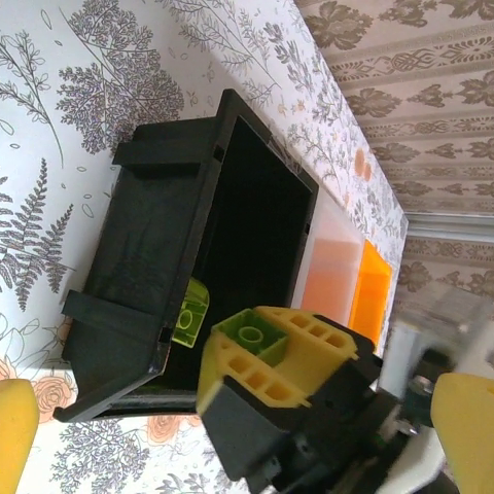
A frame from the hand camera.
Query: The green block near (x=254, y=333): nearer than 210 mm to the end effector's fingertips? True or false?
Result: True
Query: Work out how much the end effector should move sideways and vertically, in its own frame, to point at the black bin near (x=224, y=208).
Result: Left 4 mm; down 39 mm
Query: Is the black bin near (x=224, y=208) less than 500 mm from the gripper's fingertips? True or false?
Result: True
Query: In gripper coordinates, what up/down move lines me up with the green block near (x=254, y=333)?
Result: Down 72 mm
